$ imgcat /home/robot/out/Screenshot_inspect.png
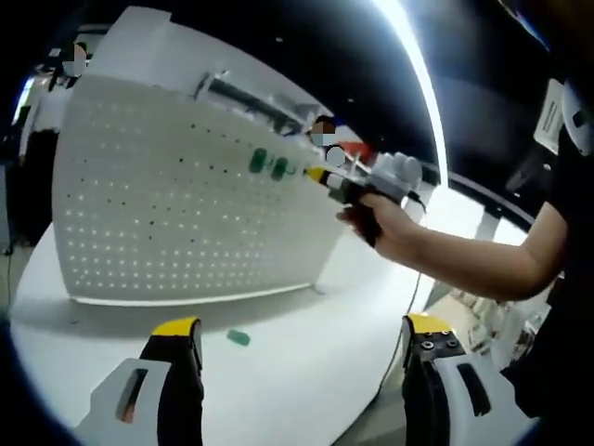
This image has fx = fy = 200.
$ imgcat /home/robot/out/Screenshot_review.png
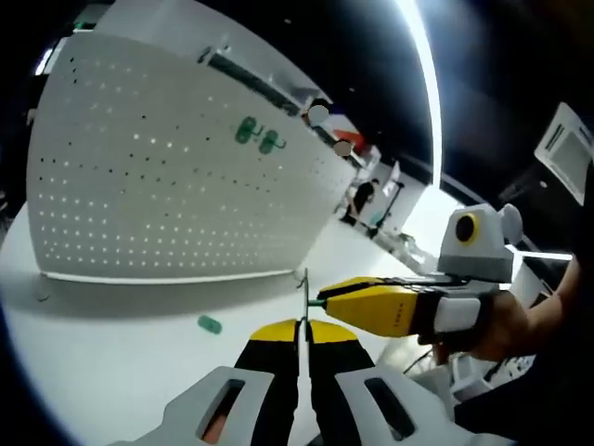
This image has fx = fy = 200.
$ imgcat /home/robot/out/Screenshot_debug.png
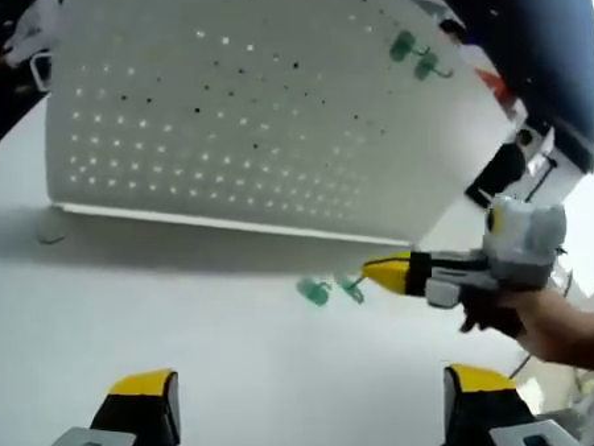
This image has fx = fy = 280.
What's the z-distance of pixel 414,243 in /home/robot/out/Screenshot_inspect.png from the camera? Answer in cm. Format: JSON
{"result_cm": 22.4}
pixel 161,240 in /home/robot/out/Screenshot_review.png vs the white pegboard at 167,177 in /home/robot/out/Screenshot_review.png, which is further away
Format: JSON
{"result": "pixel 161,240 in /home/robot/out/Screenshot_review.png"}
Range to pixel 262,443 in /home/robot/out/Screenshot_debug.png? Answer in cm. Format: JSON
{"result_cm": 18.9}
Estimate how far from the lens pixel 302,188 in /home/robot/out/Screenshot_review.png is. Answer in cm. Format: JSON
{"result_cm": 43.7}
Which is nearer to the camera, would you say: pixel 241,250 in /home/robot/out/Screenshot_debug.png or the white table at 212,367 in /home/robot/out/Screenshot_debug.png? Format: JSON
{"result": "white table at 212,367 in /home/robot/out/Screenshot_debug.png"}
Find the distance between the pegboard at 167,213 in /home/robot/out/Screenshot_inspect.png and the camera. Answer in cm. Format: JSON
{"result_cm": 25.6}
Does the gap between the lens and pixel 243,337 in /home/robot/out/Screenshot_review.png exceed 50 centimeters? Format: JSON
{"result": false}
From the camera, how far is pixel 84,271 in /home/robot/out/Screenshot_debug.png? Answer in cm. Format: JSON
{"result_cm": 23.0}
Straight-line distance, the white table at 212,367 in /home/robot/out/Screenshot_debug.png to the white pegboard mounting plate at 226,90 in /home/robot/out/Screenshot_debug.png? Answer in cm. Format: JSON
{"result_cm": 26.8}
